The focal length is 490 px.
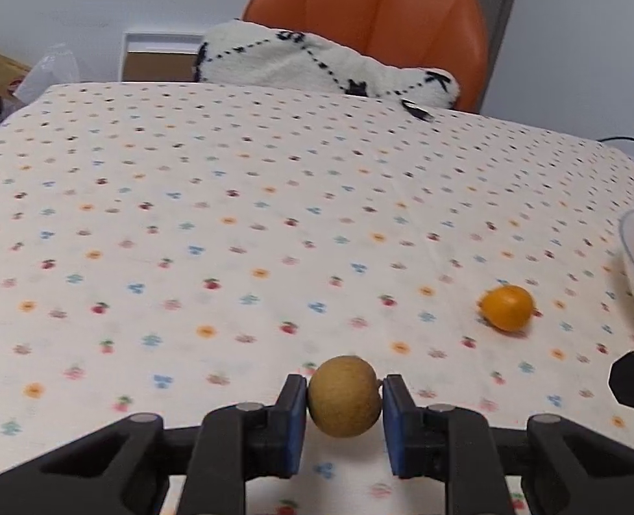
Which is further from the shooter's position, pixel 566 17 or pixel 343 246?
pixel 566 17

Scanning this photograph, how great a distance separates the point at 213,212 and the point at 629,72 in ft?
4.148

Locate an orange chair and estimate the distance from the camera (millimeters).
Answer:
(377,12), 881 millimeters

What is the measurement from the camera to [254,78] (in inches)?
31.24

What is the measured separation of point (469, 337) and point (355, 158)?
192 millimetres

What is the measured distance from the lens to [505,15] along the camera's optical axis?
1593mm

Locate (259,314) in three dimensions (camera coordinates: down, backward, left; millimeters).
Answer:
(26, -224, 27)

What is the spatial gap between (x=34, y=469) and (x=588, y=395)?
237 millimetres

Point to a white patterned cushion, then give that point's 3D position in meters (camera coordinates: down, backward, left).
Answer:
(325, 62), at (-0.345, -0.806, -0.011)

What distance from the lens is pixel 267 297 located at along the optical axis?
0.234 meters

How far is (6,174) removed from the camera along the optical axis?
0.286 metres

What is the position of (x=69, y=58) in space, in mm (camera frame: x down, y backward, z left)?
(-638, -1310, 799)

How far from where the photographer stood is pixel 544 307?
0.262 m

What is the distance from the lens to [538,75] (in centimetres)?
144.1

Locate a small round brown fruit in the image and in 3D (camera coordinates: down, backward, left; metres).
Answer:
[344,405], at (0.045, -0.144, -0.008)

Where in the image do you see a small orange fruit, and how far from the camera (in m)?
(507, 310), 0.232 m

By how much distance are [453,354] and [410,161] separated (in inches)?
8.39

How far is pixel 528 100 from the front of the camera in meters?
1.507

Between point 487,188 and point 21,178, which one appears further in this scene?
point 487,188

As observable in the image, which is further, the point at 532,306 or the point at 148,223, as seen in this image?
the point at 148,223

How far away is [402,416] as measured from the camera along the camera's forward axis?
0.112 m
